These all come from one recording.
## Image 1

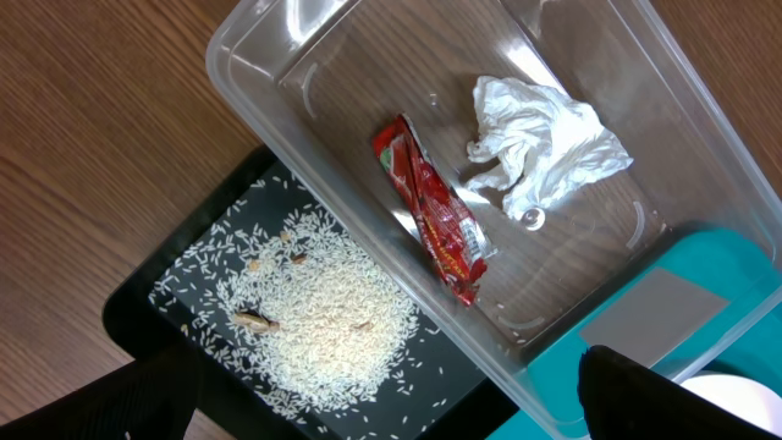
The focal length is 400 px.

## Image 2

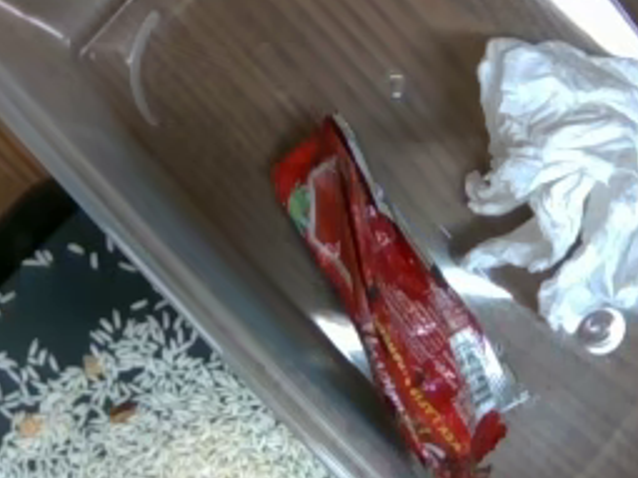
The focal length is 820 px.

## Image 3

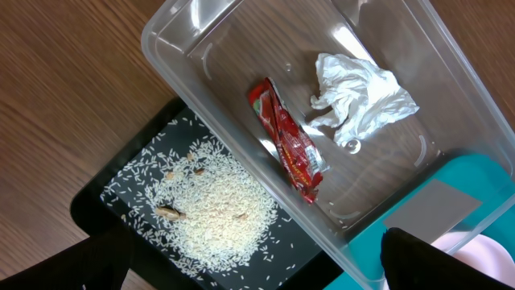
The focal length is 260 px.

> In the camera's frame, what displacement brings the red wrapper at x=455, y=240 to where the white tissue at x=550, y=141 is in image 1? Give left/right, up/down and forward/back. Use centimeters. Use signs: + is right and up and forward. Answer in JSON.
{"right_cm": 5.3, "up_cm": 6.4, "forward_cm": -4.4}
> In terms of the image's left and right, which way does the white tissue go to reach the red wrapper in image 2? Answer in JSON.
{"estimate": "left"}
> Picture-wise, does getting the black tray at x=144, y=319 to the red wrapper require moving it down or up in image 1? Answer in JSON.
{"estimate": "up"}
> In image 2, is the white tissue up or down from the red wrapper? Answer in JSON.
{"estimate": "up"}
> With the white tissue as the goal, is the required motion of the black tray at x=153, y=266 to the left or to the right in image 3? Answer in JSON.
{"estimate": "right"}
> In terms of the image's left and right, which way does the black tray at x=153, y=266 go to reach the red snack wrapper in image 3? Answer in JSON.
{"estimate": "right"}
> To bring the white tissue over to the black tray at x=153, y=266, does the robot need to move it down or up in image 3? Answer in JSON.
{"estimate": "down"}
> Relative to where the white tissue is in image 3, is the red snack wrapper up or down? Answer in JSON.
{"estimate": "down"}
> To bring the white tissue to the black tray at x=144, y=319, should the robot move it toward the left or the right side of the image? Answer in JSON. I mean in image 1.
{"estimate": "left"}
